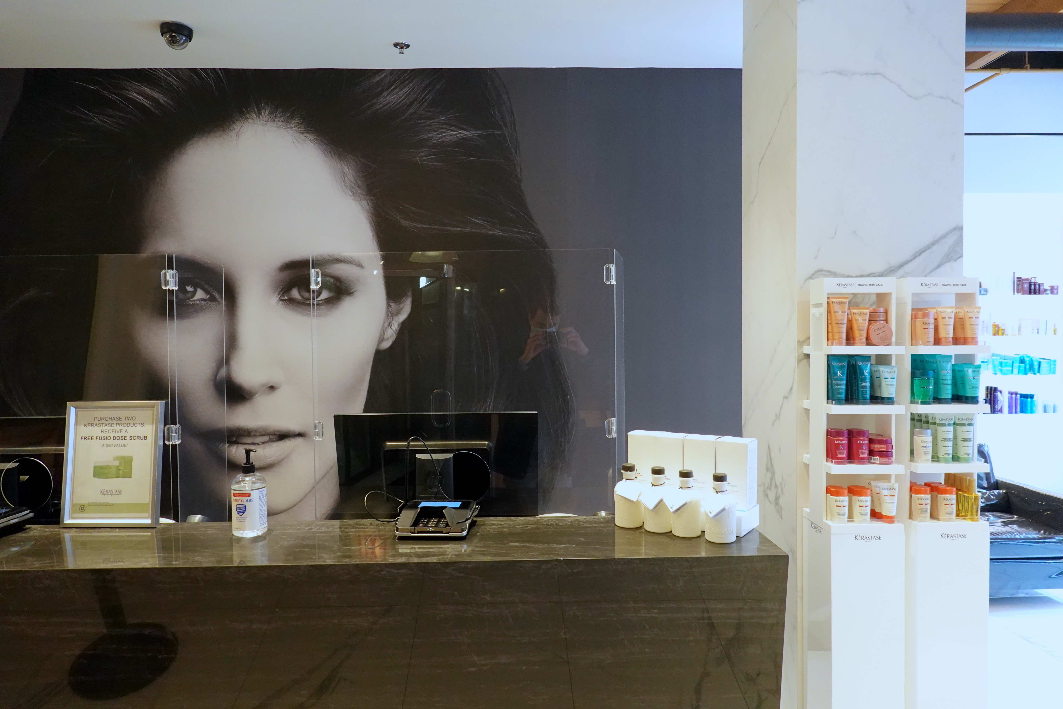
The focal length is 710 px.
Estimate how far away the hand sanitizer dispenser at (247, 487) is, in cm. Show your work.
Edge pixels: (248, 448), (250, 537)
Actual size ~ 21.3 cm
Size in the image = sqrt((250 - 248)**2 + (537 - 448)**2) = 89 px
Distance = focal length * actual size / size in the image = 710 * 21.3 / 89 = 169.9 cm
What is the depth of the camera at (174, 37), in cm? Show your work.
Edge pixels: (159, 31), (193, 31)
Actual size ~ 13.7 cm
Size in the image = 193 - 159 = 34 px
Distance = focal length * actual size / size in the image = 710 * 13.7 / 34 = 286.1 cm
